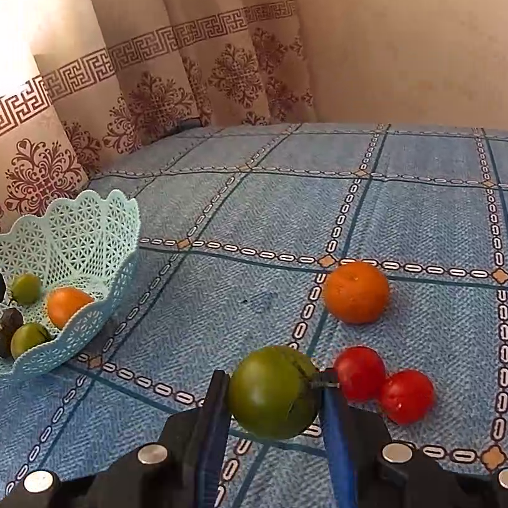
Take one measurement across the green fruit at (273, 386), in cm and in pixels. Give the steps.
Actual size ≈ 2.9 cm
Edges: (273, 345), (273, 440)
Size in pixels = 440 - 345 = 95 px
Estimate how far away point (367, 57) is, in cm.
92.4
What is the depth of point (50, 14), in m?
0.386
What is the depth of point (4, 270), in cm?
31.6
